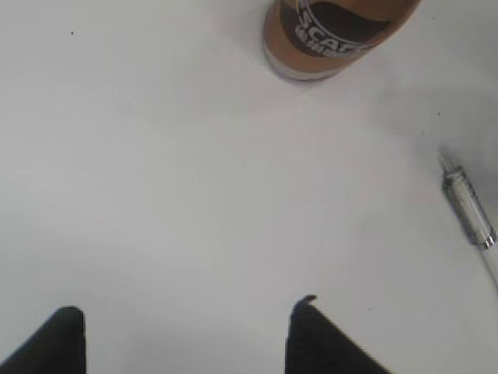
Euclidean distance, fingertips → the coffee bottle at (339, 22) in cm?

About 18.9 cm.

